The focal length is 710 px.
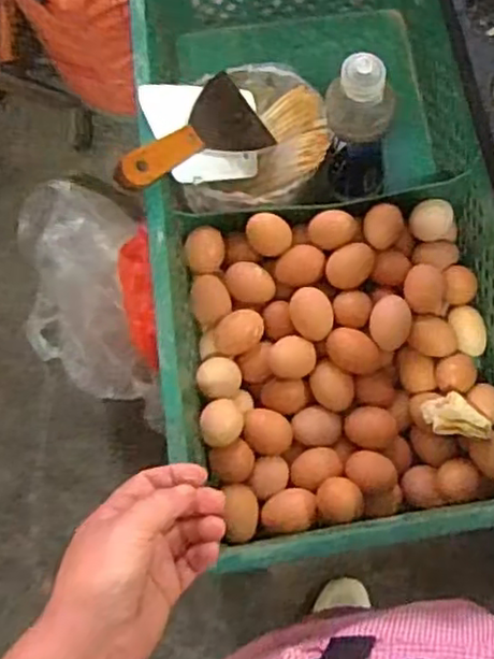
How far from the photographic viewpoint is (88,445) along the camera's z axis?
4.615 feet

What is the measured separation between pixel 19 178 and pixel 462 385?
1254mm

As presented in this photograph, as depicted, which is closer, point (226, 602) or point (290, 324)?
point (290, 324)

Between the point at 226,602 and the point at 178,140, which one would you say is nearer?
the point at 178,140

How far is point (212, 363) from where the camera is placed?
69.6 centimetres

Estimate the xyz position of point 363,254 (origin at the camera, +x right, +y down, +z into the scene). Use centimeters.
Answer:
(12.0, -7.8, 70.1)

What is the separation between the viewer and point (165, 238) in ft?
2.17

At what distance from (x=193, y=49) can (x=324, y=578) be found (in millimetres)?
888

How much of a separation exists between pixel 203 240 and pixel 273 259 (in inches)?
2.86

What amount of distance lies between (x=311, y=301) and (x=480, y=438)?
0.682 ft

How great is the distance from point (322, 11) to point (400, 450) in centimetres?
57.6

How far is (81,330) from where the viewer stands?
49.62 inches

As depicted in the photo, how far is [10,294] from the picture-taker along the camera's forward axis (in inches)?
62.62

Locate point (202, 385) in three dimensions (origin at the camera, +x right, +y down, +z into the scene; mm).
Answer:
(-37, 48, 689)

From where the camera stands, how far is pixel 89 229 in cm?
131.4

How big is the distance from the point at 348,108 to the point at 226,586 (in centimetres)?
90.9

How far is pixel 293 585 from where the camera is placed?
1.27 meters

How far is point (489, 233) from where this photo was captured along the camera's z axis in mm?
654

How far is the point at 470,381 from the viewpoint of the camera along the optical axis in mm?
697

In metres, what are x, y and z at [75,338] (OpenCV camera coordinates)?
(-0.274, 0.006, 1.251)
